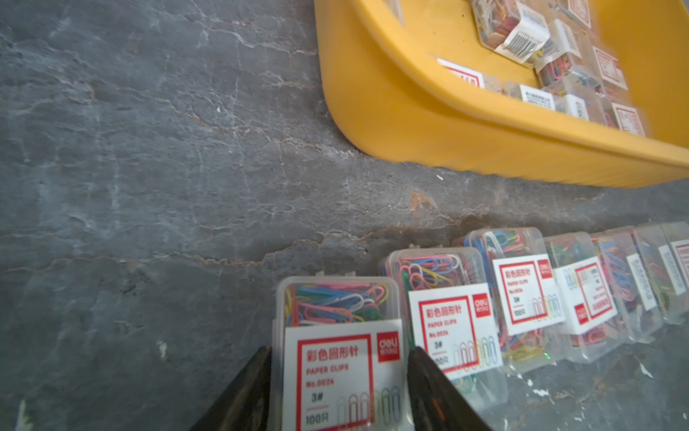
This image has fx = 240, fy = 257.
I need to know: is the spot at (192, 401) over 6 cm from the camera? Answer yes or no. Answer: Yes
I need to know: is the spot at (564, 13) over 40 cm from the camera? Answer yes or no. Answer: No
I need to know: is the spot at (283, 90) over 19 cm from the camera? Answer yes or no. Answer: No
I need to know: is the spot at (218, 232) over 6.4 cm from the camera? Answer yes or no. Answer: Yes
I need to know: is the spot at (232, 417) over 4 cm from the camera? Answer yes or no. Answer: Yes
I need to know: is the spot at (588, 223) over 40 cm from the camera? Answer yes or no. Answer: No
